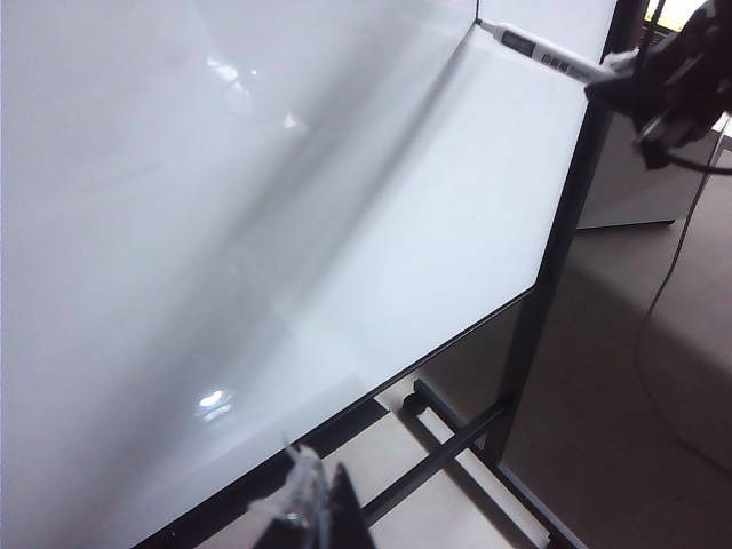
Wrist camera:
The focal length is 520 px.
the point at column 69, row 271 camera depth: 321 mm.
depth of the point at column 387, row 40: 367 mm.
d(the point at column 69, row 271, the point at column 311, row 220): 173 mm.
